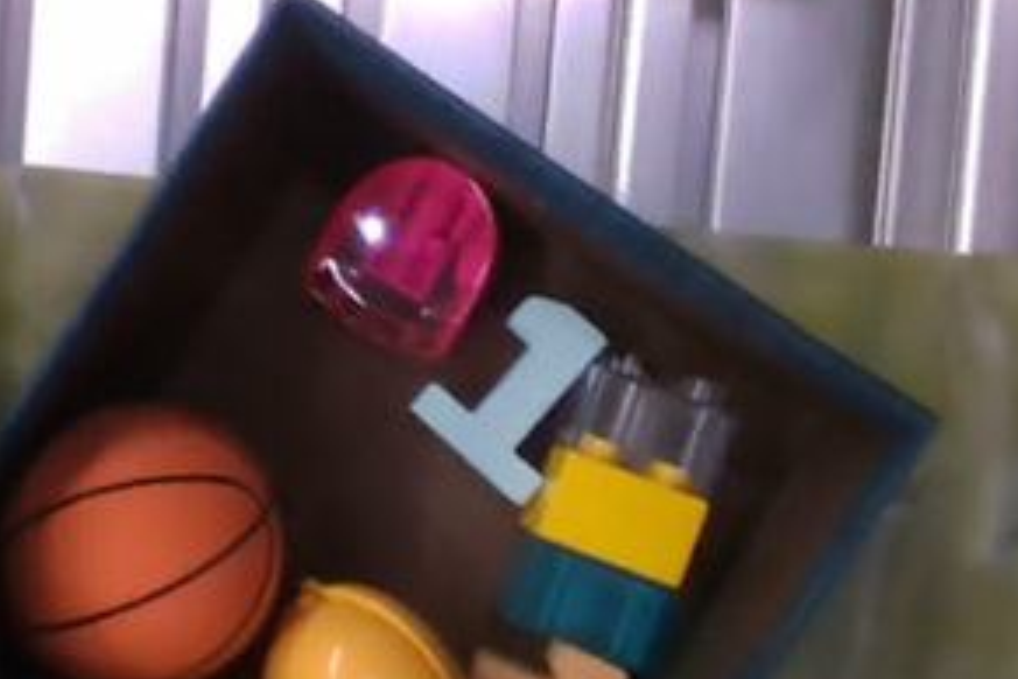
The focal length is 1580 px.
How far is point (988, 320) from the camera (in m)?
0.367
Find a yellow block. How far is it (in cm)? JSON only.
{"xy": [610, 512], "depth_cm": 33.4}
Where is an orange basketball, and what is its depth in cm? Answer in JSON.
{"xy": [141, 561], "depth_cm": 30.4}
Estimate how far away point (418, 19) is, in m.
0.363
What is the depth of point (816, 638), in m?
0.368
